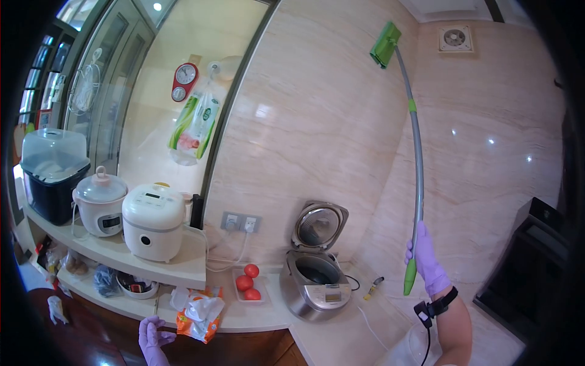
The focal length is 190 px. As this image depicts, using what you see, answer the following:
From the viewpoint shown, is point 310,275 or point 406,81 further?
point 310,275

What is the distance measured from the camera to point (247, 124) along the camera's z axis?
2.246 ft

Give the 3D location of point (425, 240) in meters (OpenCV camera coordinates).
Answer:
(0.309, 0.139, 0.336)

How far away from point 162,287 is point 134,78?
1572 mm

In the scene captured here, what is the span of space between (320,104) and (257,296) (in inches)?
34.47

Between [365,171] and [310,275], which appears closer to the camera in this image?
[310,275]

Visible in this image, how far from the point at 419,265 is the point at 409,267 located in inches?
1.43

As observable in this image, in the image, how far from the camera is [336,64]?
737 millimetres

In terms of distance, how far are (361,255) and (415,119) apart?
0.946 m

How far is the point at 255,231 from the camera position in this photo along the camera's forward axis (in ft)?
2.732

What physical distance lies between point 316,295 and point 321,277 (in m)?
0.267

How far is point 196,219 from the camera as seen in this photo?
0.746m

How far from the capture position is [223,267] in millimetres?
814

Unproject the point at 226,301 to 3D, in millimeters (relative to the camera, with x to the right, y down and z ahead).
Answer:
(-273, 508, 628)

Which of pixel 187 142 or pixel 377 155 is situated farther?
pixel 377 155

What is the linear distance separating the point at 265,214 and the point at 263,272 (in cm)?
33.0

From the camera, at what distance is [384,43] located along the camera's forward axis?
0.771 m

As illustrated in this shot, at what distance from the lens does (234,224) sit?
2.511 feet

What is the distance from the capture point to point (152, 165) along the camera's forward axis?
1.240m

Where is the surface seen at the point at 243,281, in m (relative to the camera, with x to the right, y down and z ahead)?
(-0.214, 0.452, 0.728)

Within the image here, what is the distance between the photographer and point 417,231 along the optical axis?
1.211 ft
